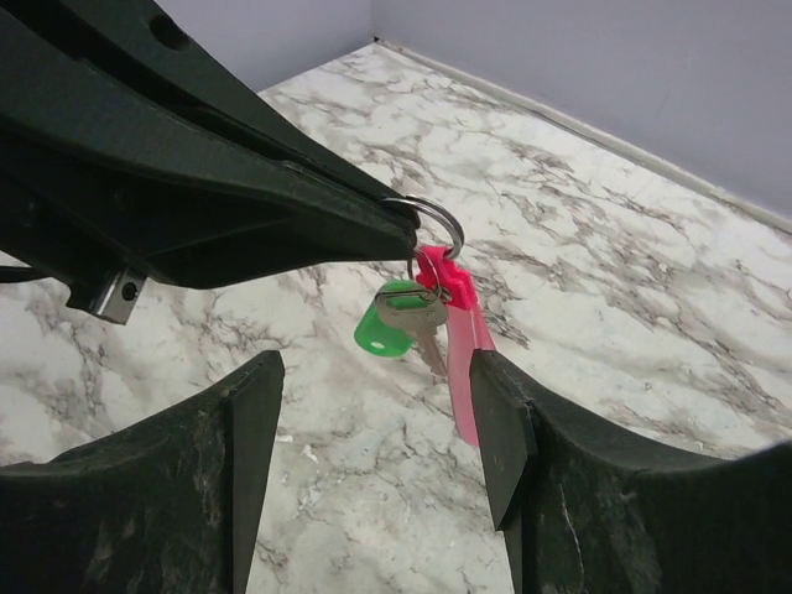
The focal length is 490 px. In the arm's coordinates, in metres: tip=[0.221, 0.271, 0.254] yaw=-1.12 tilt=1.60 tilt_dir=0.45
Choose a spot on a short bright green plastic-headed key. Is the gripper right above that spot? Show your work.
Short bright green plastic-headed key: at (378, 339)
Where the gripper would land: (386, 557)
Error right in the image: about 0.000 m
Error up in the image: about 0.019 m
Image right, in the arm's axes = (cos(yaw), sin(yaw)) = (cos(-1.12), sin(-1.12)) = (0.436, -0.900)
Image up, in the arm's axes = (-sin(yaw), cos(yaw)) = (0.900, 0.436)
Move = error right * image right + error up * image up = 0.000 * (0.436, -0.900) + 0.019 * (0.900, 0.436) = (0.017, 0.008) m
Goal = tip + move = (0.221, 0.271) + (0.017, 0.008) = (0.238, 0.279) m
Length of the move = sqrt(0.017^2 + 0.008^2) = 0.019 m
Lined up (within 0.02 m)? 0.019 < 0.02, so yes
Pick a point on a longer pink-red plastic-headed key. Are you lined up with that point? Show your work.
Longer pink-red plastic-headed key: at (468, 333)
Where the gripper would land: (386, 557)
Error right in the image: about 0.031 m
Error up in the image: about 0.016 m
Image right, in the arm's axes = (cos(yaw), sin(yaw)) = (cos(-1.12), sin(-1.12)) = (0.436, -0.900)
Image up, in the arm's axes = (-sin(yaw), cos(yaw)) = (0.900, 0.436)
Move = error right * image right + error up * image up = 0.031 * (0.436, -0.900) + 0.016 * (0.900, 0.436) = (0.028, -0.021) m
Goal = tip + move = (0.221, 0.271) + (0.028, -0.021) = (0.249, 0.250) m
Length of the move = sqrt(0.028^2 + (-0.021)^2) = 0.035 m
Lined up (within 0.02 m)? 0.035 >= 0.02, so no
